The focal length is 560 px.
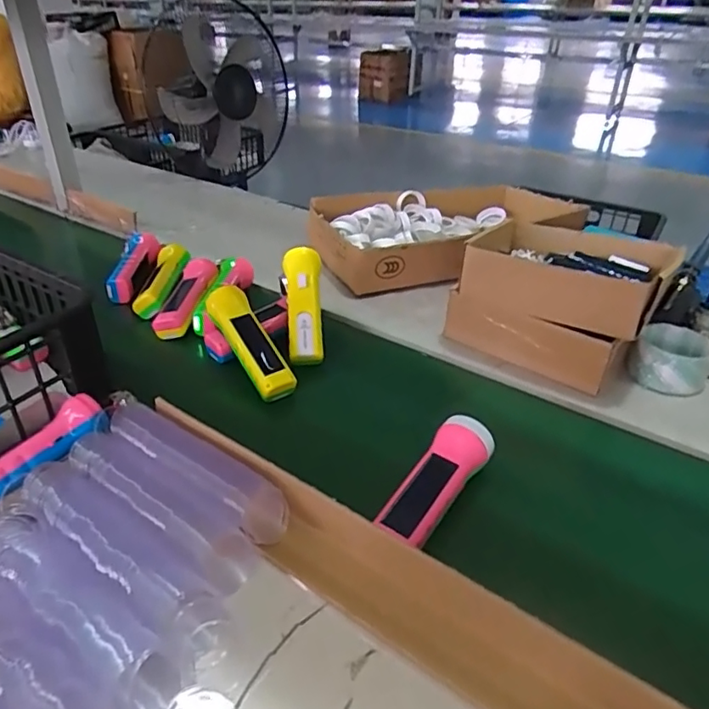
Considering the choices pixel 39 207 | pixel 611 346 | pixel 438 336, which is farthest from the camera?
pixel 39 207

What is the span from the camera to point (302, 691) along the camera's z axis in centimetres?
39.3

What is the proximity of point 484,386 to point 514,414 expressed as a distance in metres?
0.05

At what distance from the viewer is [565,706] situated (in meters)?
0.38

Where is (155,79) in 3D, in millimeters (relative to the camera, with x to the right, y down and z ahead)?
(-626, -867, 1703)

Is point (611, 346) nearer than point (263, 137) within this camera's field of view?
Yes

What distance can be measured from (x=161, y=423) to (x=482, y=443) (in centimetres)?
30.8

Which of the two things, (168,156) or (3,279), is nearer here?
(3,279)

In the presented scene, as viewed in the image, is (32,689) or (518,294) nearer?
(32,689)

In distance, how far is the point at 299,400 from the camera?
70.5 centimetres

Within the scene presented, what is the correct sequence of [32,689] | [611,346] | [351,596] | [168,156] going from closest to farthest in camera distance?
[32,689] < [351,596] < [611,346] < [168,156]

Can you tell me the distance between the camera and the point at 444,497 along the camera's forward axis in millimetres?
509

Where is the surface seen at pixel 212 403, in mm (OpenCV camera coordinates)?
(-185, 63, 728)

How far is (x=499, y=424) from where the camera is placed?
0.65 metres

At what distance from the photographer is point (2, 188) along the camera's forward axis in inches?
43.29

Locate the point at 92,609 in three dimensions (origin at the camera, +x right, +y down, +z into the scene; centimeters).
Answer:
(-18.6, 18.0, 40.0)

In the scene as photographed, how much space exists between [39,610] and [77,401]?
206mm

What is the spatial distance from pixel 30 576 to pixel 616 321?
1.944ft

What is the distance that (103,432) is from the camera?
1.753ft

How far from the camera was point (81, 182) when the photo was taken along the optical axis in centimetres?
122.1

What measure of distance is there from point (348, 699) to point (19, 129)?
4.802 ft

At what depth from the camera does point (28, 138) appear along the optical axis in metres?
1.33

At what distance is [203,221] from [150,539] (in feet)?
2.69
